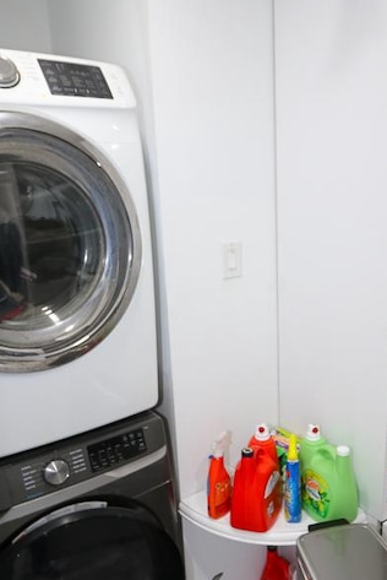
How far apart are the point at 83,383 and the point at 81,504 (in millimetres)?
312

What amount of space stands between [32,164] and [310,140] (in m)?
0.77

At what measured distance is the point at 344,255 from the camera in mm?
1493

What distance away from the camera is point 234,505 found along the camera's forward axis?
1.51m

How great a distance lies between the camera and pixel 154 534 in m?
1.51

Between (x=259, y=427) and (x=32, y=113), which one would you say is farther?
(x=259, y=427)

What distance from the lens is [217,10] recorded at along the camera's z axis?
1.53m

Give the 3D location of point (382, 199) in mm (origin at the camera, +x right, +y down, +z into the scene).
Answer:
(505, -239, 1344)

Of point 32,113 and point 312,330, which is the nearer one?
point 32,113

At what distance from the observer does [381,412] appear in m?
1.44

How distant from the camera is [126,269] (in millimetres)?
1433

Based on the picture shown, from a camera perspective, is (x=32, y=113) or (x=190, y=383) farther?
(x=190, y=383)

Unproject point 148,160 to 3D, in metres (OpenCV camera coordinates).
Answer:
(-0.11, -0.36, 1.53)

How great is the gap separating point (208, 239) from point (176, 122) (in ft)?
1.13

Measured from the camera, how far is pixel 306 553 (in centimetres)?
132

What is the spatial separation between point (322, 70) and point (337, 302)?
0.66 meters

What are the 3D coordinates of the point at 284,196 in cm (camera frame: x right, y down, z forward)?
(30, -30, 168)

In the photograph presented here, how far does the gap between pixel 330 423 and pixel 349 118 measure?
931 millimetres

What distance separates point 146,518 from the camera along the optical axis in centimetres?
149

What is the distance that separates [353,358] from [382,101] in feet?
2.36

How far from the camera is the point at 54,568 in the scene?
1.37 m
